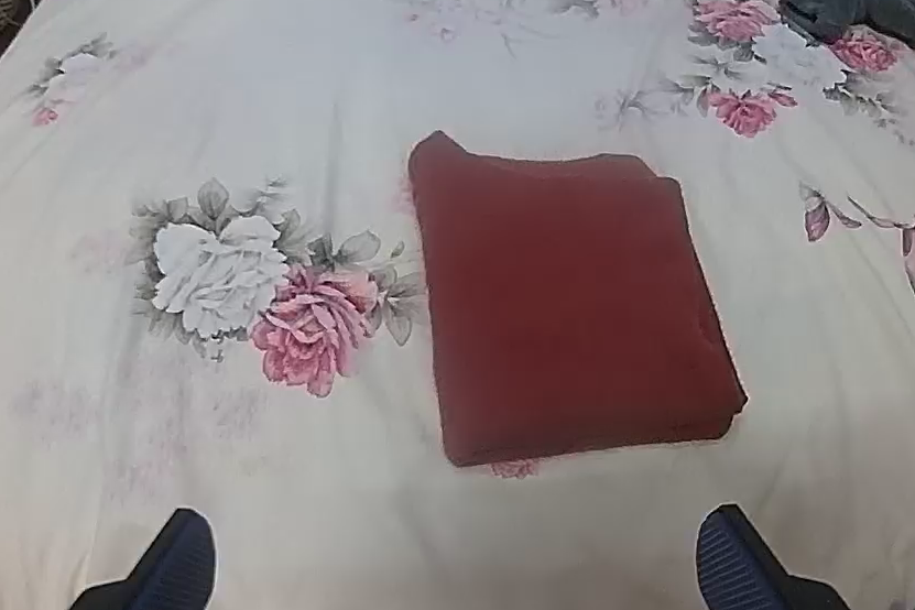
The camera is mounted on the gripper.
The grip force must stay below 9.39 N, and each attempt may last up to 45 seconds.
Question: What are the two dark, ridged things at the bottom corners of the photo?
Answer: Gripper fingers

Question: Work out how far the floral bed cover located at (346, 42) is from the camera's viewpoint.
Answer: Maybe 83.0 centimeters.

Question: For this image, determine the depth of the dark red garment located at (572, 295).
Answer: 53.6 centimeters or so.

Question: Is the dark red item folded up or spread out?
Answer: It is folded up.

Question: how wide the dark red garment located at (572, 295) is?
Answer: 23.6 centimeters

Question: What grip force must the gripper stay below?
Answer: 9.39 N

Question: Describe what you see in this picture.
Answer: A folded dark red cloth lies on a pale sheet printed with pink and white flowers, with two dark gripper fingers at the bottom edge.

